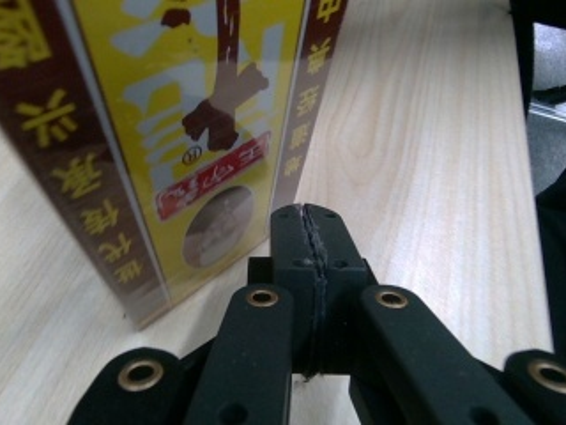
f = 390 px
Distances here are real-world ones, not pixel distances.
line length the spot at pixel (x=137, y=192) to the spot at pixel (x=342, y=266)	4 cm
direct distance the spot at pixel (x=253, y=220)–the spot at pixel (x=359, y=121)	9 cm
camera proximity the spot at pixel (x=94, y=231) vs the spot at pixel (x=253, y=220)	the spot at pixel (x=94, y=231)
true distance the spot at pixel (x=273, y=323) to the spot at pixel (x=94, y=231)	4 cm
